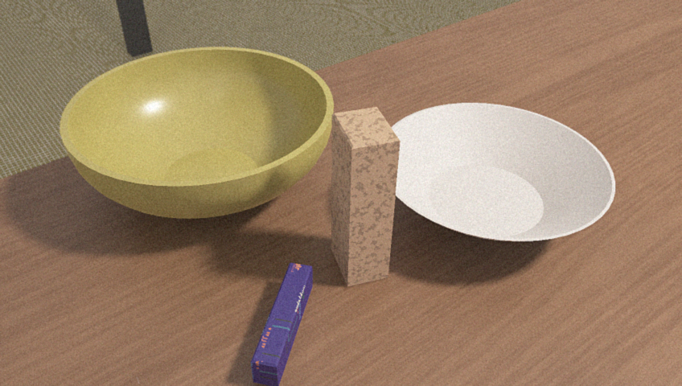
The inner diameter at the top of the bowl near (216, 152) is 5.1 in.
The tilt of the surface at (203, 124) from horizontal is 33 degrees.
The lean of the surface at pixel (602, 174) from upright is 45 degrees.
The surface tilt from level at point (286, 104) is 53 degrees.
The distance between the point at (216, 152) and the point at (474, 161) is 5.9 in.
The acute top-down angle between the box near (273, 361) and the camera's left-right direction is 78 degrees.
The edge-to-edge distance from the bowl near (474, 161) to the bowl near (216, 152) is 1.0 in.
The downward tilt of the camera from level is 39 degrees.
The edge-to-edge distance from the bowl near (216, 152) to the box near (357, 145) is 0.8 in.
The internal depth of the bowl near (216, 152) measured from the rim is 1.8 in.
